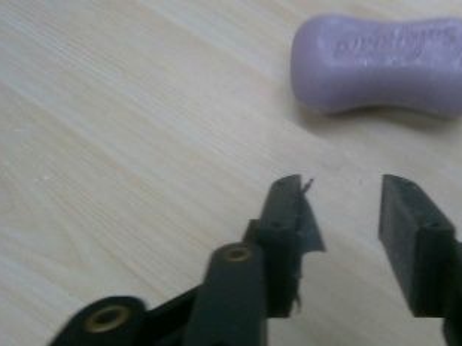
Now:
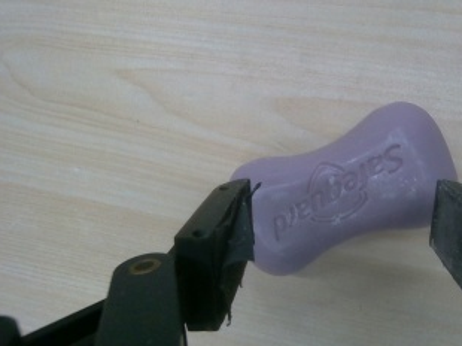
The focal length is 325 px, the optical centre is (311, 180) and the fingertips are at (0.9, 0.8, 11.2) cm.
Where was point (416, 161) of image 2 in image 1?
out of view
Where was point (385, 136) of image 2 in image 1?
[447, 20]
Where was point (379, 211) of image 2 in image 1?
[427, 69]
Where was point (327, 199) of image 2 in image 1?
[388, 43]
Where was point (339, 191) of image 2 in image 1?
[399, 42]
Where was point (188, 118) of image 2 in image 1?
out of view
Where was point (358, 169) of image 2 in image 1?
[419, 33]
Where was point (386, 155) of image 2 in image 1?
[444, 31]
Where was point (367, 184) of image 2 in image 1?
[423, 44]
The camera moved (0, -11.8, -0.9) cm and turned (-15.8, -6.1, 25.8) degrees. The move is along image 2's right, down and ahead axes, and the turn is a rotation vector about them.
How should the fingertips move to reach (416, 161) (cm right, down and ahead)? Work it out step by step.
Same point in image 1: out of view, so can't triangulate
Estimated depth ≈ 11.3 cm
Right of the camera = (x − centre x) × depth / focal length = (416 − 311) × 11.3 / 325 = 3.7 cm
Down from the camera = (y − centre y) × depth / focal length = (161 − 180) × 11.3 / 325 = -0.7 cm
From the fingertips = (right, down, depth) − fingertips = (3.7, -0.7, 11.3) − (0.9, 0.8, 11.2) = (2.8, -1.5, 0.1) cm
If I closed now, would that point be between the fingertips? maybe
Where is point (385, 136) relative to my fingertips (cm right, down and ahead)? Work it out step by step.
Same point in image 1: (447, 20)
Lens distortion: small
With the camera's turn undone = (447, 20) rotated by (15.8, 6.1, -25.8) degrees = (394, -193)
Shift in y = -193 − 136 = -329 px
Pixels from centre = -193 − 180 = -373 px
Depth = (focal length × move down − pixels from centre × move ahead) / shift = (325 × (-11.8) − (-373) × (-0.9)) / (-329) = (-3835 − 335.7) / (-329) = -4170.7 / (-329) = 12.7 cm
Right of the camera = (x − centre x) × depth / focal length = (385 − 311) × 12.7 / 325 = 2.9 cm
Down from the camera = (y − centre y) × depth / focal length = (136 − 180) × 12.7 / 325 = -1.7 cm
From the fingertips = (right, down, depth) − fingertips = (2.9, -1.7, 12.7) − (0.9, 0.8, 11.2) = (2.0, -2.5, 1.5) cm
If I closed now, would that point be between the fingertips? no
